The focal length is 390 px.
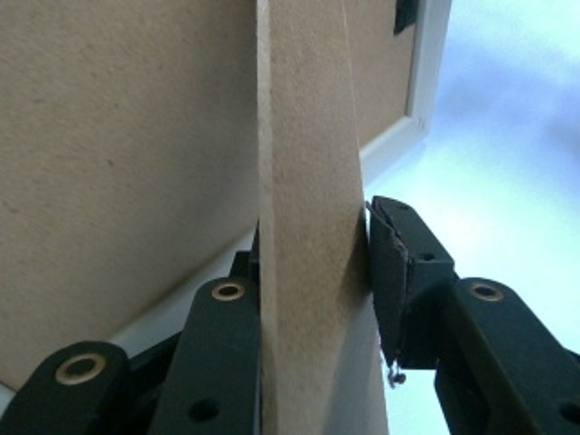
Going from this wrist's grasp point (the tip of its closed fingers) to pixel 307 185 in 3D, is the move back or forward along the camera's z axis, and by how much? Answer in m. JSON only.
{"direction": "back", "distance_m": 0.029}

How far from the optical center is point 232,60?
0.128m

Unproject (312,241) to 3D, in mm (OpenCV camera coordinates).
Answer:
(5, 5, 80)

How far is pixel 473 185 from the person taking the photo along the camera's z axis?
0.230 m

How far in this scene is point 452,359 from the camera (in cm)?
7.0

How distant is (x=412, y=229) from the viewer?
8.5 cm

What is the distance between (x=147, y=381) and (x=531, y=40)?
384mm

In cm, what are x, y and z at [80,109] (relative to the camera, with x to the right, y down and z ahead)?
(-5.1, -2.6, 9.7)

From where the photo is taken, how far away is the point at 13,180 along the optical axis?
9.5cm

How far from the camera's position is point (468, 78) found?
0.283 meters

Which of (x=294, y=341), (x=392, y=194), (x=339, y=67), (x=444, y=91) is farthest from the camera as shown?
(x=444, y=91)

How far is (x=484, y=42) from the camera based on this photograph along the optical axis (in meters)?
0.311

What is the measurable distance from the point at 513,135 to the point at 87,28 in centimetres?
25.7

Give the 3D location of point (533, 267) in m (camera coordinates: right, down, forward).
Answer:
(0.129, 0.026, 0.205)

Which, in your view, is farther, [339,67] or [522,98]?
[522,98]

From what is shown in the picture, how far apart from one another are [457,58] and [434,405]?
0.248 m

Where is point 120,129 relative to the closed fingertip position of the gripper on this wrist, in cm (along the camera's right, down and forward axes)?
(-6.2, -3.4, 0.3)

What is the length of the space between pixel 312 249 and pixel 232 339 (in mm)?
26

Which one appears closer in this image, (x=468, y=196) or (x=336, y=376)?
(x=336, y=376)

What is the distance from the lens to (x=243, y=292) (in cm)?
7.3

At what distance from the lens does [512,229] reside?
21.6 centimetres

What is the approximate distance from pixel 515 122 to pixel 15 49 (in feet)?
0.918

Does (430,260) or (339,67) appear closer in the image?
(430,260)

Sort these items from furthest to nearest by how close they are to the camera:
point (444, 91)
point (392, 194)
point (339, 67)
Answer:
point (444, 91), point (392, 194), point (339, 67)

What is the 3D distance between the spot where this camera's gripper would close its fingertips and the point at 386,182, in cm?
12.2

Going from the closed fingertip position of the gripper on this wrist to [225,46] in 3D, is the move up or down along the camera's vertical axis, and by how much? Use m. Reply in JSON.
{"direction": "up", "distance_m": 0.061}

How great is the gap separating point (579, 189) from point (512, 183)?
0.148 ft
